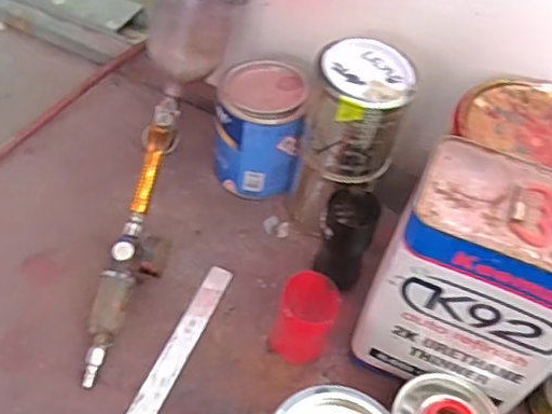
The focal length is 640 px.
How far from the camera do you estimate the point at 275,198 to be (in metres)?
0.799

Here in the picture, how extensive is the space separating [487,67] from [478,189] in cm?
23.4

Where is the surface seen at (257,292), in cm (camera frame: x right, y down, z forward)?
(-2.1, 9.6, 71.2)

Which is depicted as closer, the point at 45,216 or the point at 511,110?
the point at 511,110

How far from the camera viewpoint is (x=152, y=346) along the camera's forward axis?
65.3cm

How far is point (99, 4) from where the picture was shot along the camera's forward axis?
928 mm

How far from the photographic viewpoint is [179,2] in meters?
0.686

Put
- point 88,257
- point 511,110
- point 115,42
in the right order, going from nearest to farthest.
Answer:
1. point 511,110
2. point 88,257
3. point 115,42

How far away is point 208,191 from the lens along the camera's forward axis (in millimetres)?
798

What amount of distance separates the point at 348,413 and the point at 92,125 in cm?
52.0

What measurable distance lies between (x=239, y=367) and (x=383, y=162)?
266 millimetres

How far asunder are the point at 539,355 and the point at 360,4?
1.321 ft

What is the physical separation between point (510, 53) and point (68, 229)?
20.55 inches

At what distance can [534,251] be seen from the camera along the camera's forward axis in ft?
1.562

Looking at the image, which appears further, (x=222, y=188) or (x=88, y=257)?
(x=222, y=188)

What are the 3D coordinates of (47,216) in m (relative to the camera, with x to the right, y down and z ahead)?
(-0.267, 0.011, 0.735)

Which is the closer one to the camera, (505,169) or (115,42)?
(505,169)

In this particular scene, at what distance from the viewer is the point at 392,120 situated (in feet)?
2.083

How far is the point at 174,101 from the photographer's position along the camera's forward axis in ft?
2.398

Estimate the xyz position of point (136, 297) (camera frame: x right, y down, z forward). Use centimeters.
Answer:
(-15.2, 9.8, 68.8)

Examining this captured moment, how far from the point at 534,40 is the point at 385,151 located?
0.603 ft

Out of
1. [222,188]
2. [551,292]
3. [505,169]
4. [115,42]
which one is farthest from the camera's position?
[115,42]

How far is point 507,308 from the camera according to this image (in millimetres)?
515
